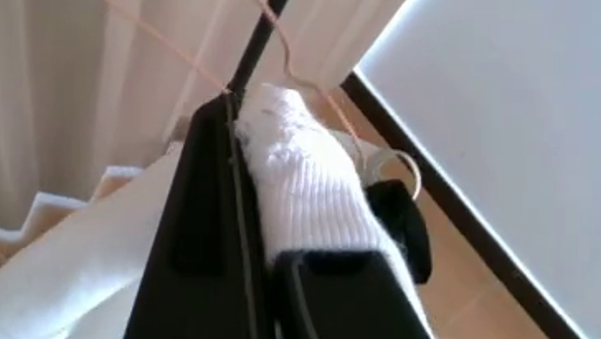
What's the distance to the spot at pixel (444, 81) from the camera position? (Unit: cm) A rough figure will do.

Close to 172 centimetres.

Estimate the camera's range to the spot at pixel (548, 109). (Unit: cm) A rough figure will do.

It's about 152 centimetres away.

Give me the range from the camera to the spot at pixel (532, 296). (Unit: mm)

The camera is 1753 millimetres from the spot at pixel (532, 296).

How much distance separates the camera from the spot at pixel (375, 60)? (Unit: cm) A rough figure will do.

Roughly 189 centimetres from the viewpoint.

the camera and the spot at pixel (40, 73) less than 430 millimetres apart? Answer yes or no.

No

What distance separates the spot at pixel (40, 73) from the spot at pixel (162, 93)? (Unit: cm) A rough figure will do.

34 centimetres or so.

